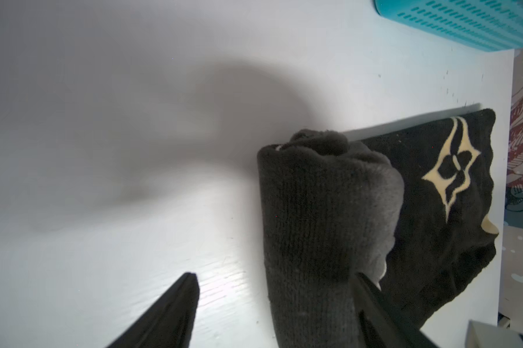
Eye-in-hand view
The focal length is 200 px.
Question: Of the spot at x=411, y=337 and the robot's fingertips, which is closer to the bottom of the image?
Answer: the spot at x=411, y=337

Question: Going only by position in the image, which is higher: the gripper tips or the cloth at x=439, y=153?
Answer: the cloth at x=439, y=153

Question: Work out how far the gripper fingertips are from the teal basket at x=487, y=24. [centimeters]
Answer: 33.8

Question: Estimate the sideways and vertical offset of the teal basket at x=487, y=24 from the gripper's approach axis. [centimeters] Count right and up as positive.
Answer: (23.8, 12.7)

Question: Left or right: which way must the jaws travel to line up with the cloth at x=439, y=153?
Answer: right

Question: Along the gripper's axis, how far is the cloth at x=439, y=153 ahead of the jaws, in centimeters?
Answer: 17.7

